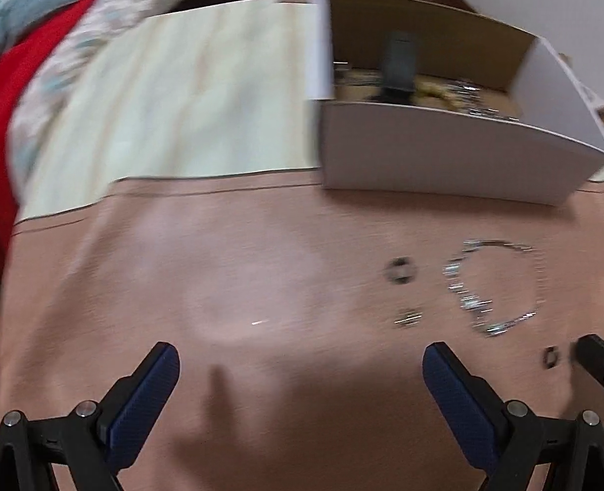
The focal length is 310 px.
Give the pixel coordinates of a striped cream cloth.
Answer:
(198, 93)

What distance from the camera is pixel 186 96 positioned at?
0.210 meters

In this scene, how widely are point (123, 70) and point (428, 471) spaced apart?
0.415 m

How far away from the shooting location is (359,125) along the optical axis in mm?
121

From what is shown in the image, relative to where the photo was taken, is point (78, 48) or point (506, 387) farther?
point (78, 48)

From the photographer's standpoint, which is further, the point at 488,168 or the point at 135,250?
the point at 135,250

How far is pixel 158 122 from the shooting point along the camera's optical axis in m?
0.202

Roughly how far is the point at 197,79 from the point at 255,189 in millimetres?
127

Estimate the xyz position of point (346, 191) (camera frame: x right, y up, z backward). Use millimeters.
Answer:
(26, 32, -176)

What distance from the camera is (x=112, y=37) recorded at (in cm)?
28.3

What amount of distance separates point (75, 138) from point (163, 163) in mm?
123

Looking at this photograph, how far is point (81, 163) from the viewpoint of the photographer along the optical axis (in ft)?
0.648

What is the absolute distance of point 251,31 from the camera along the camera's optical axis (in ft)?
0.787

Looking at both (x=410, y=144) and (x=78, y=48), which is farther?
(x=78, y=48)

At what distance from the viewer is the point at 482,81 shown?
20.2 cm

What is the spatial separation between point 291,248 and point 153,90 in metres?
0.193

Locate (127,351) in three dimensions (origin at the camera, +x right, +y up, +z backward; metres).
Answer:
(-0.102, -0.061, -0.148)

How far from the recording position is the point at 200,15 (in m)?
0.265
